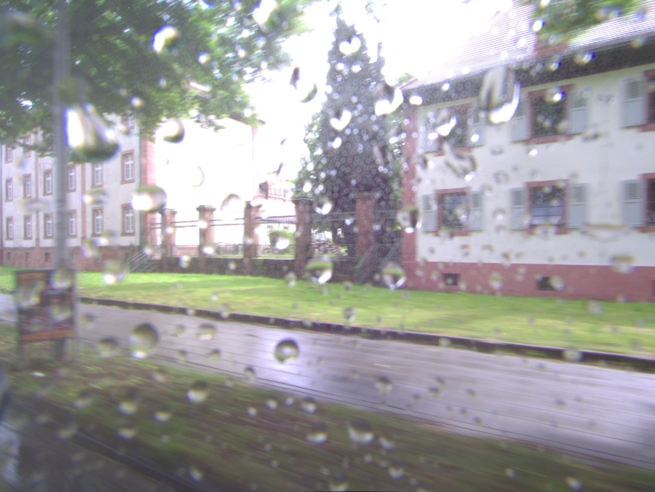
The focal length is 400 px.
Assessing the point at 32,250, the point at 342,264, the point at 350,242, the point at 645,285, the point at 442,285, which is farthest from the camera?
the point at 32,250

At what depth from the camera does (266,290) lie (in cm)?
1306

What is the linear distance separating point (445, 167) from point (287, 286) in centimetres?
724

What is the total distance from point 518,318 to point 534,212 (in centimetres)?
754

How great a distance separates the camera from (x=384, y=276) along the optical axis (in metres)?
15.5

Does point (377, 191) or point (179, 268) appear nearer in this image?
point (377, 191)

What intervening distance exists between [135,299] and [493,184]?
11.8 meters

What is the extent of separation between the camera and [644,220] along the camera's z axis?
1136 centimetres

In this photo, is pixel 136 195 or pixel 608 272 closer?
pixel 608 272

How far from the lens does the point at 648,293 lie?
11252 millimetres

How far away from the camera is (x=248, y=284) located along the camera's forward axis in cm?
1451

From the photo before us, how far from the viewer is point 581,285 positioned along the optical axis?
12236mm

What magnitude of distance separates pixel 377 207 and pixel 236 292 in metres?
7.93

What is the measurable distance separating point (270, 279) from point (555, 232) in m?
11.3

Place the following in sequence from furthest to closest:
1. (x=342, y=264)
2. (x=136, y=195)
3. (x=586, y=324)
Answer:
(x=136, y=195) > (x=342, y=264) > (x=586, y=324)

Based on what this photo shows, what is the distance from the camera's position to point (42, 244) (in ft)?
112

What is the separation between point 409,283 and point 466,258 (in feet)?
7.86

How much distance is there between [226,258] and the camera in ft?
71.2

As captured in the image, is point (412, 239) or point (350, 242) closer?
point (412, 239)

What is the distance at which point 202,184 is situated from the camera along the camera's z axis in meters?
29.1

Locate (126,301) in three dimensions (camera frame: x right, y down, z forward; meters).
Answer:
(-5.21, 1.38, 10.75)

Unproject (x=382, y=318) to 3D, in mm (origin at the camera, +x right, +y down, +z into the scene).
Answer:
(1000, 1269, 7230)

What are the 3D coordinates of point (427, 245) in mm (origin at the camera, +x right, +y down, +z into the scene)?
(3872, -11, 15333)
